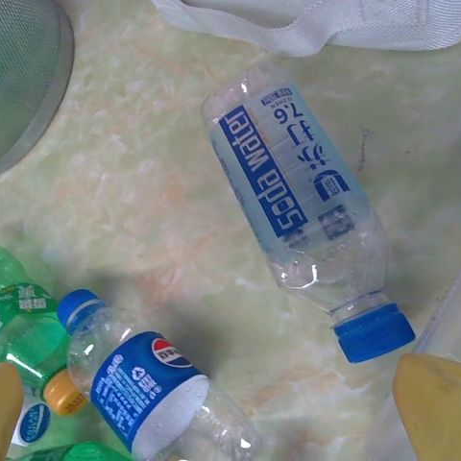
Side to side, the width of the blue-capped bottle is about 5.4 centimetres.
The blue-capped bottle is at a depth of 17.4 centimetres.
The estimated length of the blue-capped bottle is 15.8 centimetres.
